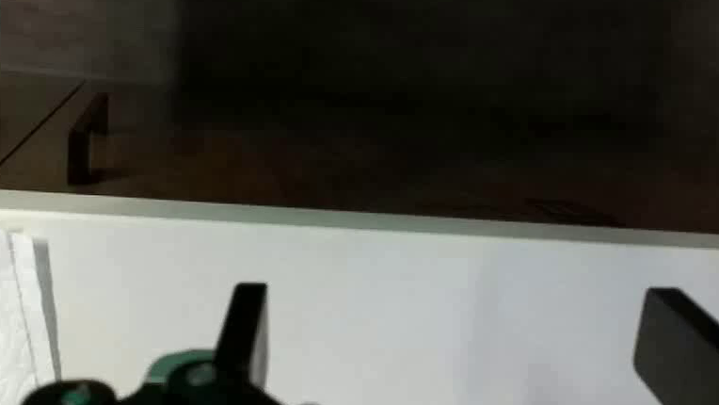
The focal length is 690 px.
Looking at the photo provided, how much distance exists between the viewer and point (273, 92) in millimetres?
1206

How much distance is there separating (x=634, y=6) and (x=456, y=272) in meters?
1.13

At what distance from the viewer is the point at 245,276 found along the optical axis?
36.1 centimetres

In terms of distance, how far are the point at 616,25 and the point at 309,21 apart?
1.931 feet

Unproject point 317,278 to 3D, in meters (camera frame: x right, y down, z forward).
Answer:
(-0.023, 0.041, 0.372)

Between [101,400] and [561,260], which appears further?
[561,260]

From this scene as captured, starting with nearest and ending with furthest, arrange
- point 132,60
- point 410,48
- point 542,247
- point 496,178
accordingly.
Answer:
1. point 542,247
2. point 496,178
3. point 132,60
4. point 410,48

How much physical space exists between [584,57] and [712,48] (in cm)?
27.5

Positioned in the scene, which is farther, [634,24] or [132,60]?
[634,24]

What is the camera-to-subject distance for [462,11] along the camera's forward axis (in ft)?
4.14

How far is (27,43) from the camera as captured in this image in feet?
3.56

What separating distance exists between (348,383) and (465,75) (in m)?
0.98

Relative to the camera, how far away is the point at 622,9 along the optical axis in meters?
1.34

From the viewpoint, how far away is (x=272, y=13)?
1.17m

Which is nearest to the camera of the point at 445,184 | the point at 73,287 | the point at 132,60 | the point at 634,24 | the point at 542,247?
the point at 73,287

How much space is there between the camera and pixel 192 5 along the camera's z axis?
1137 mm

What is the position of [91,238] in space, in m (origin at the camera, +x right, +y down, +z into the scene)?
(-0.132, 0.018, 0.334)

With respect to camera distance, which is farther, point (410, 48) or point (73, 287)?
point (410, 48)

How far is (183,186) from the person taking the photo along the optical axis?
0.46m

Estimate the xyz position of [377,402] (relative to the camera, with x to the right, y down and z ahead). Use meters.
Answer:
(0.011, 0.119, 0.404)

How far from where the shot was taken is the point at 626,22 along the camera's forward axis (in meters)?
1.35

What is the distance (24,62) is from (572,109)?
98.4 cm

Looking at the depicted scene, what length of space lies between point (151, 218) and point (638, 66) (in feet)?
4.10
